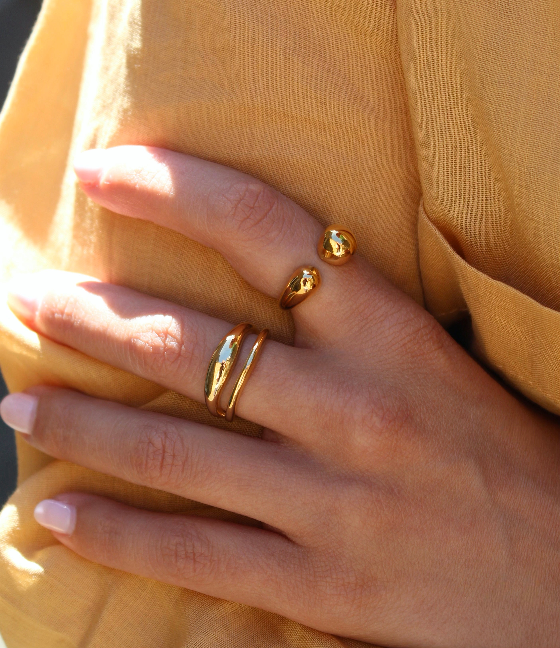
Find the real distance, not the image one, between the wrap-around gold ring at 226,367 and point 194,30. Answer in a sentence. The distance of the wrap-around gold ring at 226,367 from point 194,30 is about 0.072 metres.
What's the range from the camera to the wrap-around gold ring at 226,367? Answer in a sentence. The camera is separated from the wrap-around gold ring at 226,367 by 0.186 metres.
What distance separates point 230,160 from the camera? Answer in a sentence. In this image, the depth of point 230,160 is roughly 0.194 metres.
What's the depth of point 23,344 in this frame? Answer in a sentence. Point 23,344 appears at a camera distance of 0.205 metres.
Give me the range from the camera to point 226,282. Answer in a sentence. The distance between the lens and point 226,282 is 0.198 metres.
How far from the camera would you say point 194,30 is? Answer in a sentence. Seen from the camera, point 194,30 lies at a depth of 0.191 metres.
